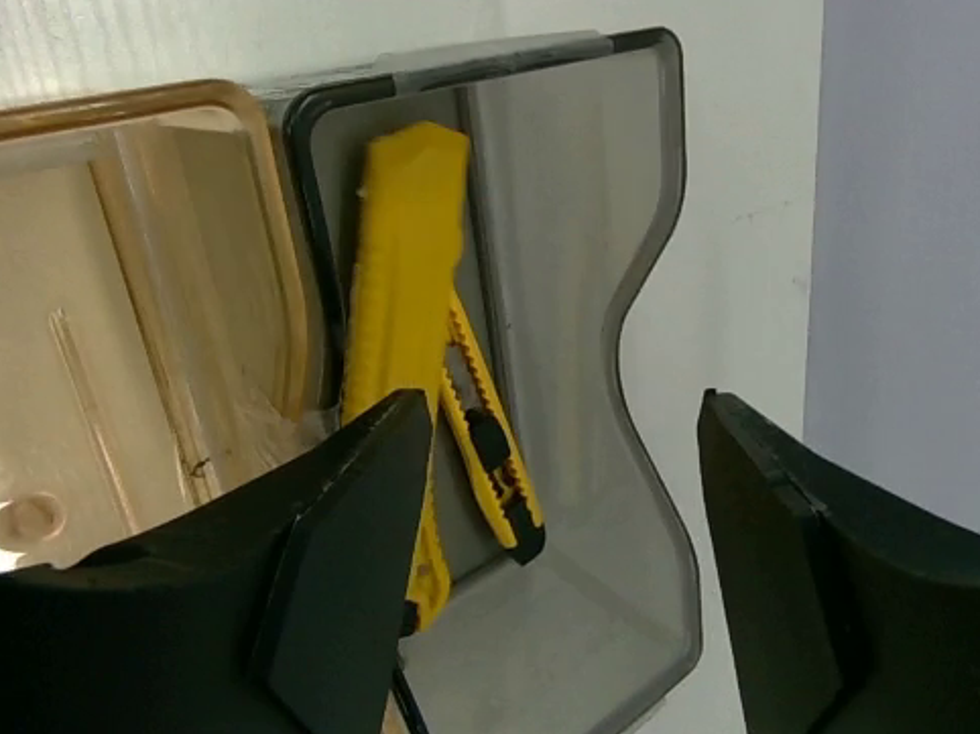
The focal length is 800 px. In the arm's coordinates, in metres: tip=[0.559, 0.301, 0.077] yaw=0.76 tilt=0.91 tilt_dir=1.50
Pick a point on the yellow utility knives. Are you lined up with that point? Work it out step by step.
Yellow utility knives: pixel (411, 271)
Where the gripper would land, going straight down: (376, 325)
Error right in the image ≈ -0.026 m (measured in the arm's xy plane; from this camera angle, the point appears right of the landing spot)
Error up in the image ≈ 0.030 m
Image right, in the arm's axes = (cos(yaw), sin(yaw)) = (cos(0.76), sin(0.76)) = (0.725, 0.689)
Image up, in the arm's axes = (-sin(yaw), cos(yaw)) = (-0.689, 0.725)
Move = error right · image right + error up · image up = -0.026 · (0.725, 0.689) + 0.030 · (-0.689, 0.725) = (-0.040, 0.004) m
Goal = tip + move = (0.559, 0.301) + (-0.040, 0.004) = (0.519, 0.305) m
Distance to move = √((-0.040)² + 0.004²) = 0.040 m
Lined up (within 0.02 m)? 0.040 ≥ 0.02, so no
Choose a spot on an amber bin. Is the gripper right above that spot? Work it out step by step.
Amber bin: pixel (100, 240)
Where the gripper would land, going straight down: (376, 325)
Error right in the image ≈ -0.057 m
Error up in the image ≈ 0.030 m
Image right, in the arm's axes = (cos(yaw), sin(yaw)) = (cos(0.76), sin(0.76)) = (0.725, 0.689)
Image up, in the arm's axes = (-sin(yaw), cos(yaw)) = (-0.689, 0.725)
Move = error right · image right + error up · image up = -0.057 · (0.725, 0.689) + 0.030 · (-0.689, 0.725) = (-0.062, -0.018) m
Goal = tip + move = (0.559, 0.301) + (-0.062, -0.018) = (0.497, 0.283) m
Distance to move = √((-0.062)² + (-0.018)²) = 0.065 m
Lined up (within 0.02 m)? 0.065 ≥ 0.02, so no
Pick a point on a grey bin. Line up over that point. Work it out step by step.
Grey bin: pixel (610, 198)
Where the gripper would land, going straight down: (376, 325)
Error right in the image ≈ 0.077 m
Error up in the image ≈ 0.022 m
Image right, in the arm's axes = (cos(yaw), sin(yaw)) = (cos(0.76), sin(0.76)) = (0.725, 0.689)
Image up, in the arm's axes = (-sin(yaw), cos(yaw)) = (-0.689, 0.725)
Move = error right · image right + error up · image up = 0.077 · (0.725, 0.689) + 0.022 · (-0.689, 0.725) = (0.041, 0.069) m
Goal = tip + move = (0.559, 0.301) + (0.041, 0.069) = (0.600, 0.370) m
Distance to move = √(0.041² + 0.069²) = 0.080 m
Lined up to begin with (within 0.02 m)? 0.080 ≥ 0.02, so no
